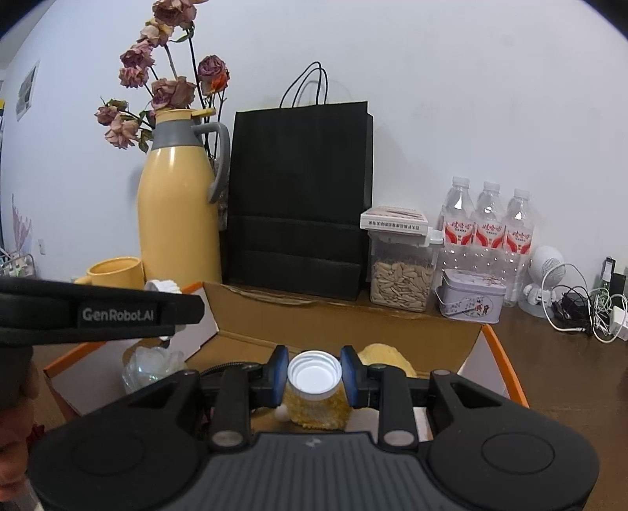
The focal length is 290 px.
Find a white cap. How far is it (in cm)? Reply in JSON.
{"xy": [314, 373], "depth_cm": 12.2}
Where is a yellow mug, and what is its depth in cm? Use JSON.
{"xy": [118, 272], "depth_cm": 35.3}
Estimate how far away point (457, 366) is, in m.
0.28
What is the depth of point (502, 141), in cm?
42.1
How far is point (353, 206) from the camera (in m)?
0.44
